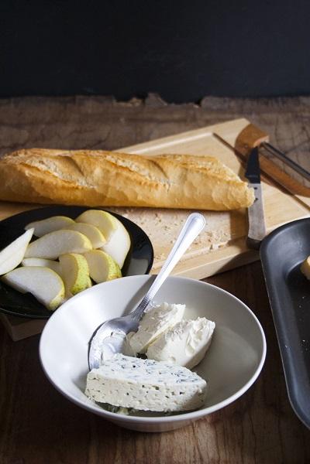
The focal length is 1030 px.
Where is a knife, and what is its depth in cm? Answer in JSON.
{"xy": [257, 203], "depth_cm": 122.5}
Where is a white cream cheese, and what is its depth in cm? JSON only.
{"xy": [183, 342], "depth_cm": 93.6}
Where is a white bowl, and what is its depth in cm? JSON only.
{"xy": [115, 301], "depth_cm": 100.1}
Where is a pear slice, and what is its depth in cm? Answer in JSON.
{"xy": [58, 244], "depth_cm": 109.2}
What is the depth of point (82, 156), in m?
1.245
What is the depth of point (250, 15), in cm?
159.1
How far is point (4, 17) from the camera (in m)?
1.572
